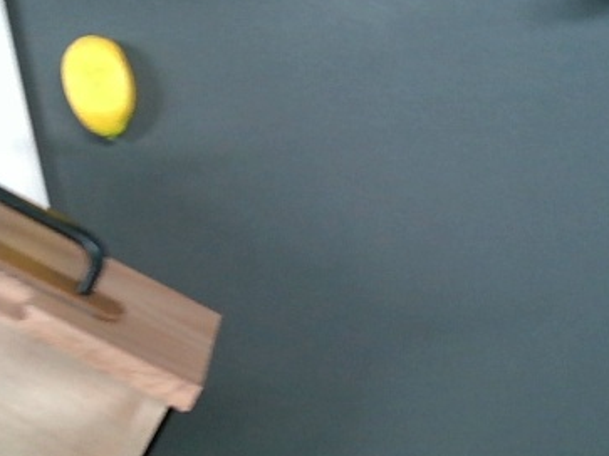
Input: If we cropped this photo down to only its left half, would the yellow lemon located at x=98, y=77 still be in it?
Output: yes
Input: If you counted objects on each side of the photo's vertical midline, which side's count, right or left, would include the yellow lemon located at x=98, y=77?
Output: left
